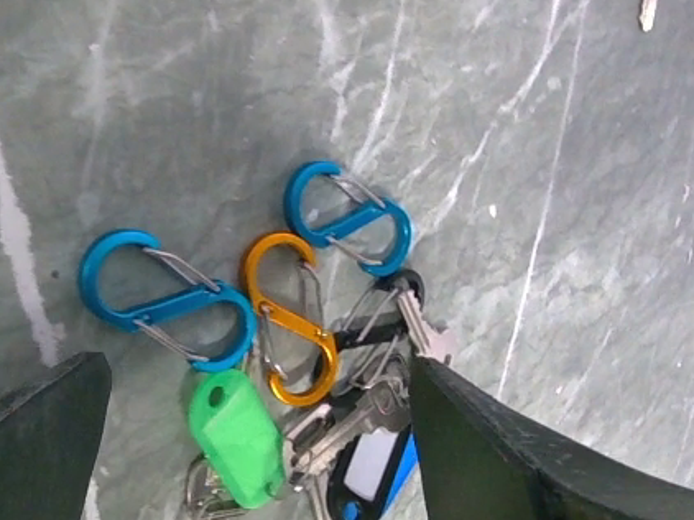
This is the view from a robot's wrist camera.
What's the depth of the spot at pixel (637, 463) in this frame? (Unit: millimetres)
385 millimetres
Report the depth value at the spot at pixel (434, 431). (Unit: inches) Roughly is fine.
5 inches
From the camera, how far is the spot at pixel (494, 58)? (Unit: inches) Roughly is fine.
9 inches
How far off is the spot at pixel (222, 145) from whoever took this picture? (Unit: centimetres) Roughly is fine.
16 centimetres
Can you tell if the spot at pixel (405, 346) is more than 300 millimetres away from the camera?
no
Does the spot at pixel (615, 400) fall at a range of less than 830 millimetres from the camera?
yes
